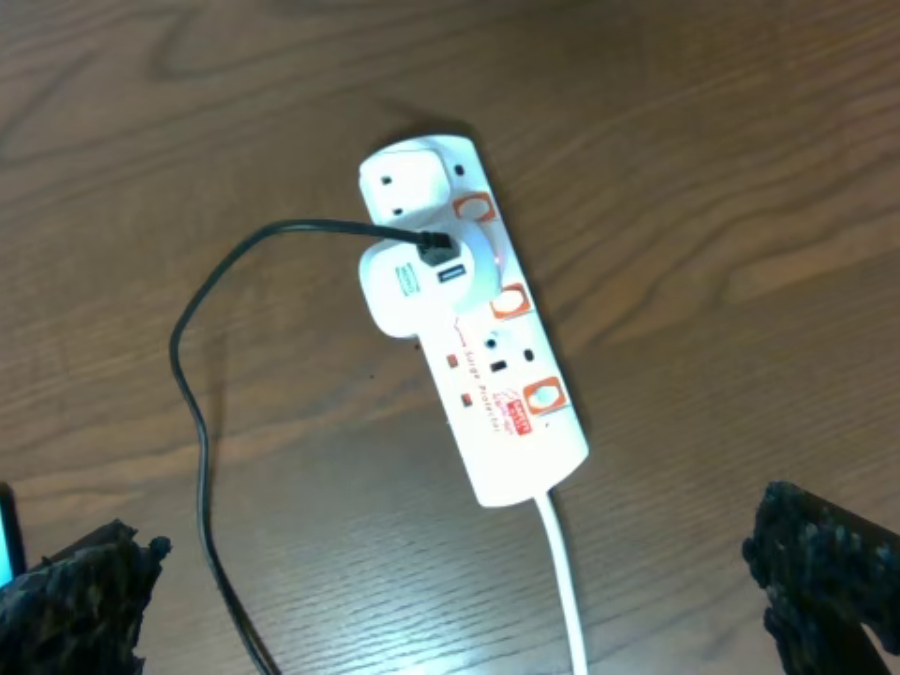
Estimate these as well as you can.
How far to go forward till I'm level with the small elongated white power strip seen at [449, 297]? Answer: The small elongated white power strip seen at [449, 297] is 20.7 centimeters ahead.
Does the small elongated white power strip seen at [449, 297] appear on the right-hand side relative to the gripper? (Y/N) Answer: Y
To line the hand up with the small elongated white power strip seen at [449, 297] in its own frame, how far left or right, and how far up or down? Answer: The in-plane displacement from the gripper axis to the small elongated white power strip seen at [449, 297] amounts to 1.1 centimeters to the right and 3.6 centimeters down.
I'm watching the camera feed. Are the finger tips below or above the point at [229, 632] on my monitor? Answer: In the image, the finger tips are above the point at [229, 632].
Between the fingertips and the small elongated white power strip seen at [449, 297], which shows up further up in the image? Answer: The small elongated white power strip seen at [449, 297] is further up in the image.
